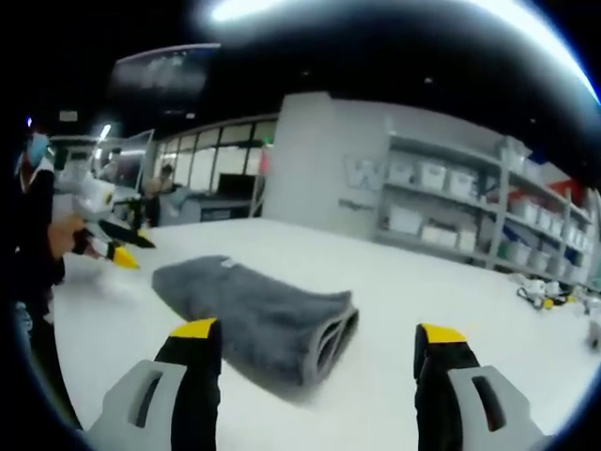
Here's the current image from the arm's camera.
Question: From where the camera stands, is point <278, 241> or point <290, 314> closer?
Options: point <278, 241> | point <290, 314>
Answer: point <290, 314>

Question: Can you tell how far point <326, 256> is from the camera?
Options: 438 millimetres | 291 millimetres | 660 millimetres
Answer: 660 millimetres

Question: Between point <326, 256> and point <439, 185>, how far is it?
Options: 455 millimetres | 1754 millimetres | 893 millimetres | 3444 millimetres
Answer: 1754 millimetres

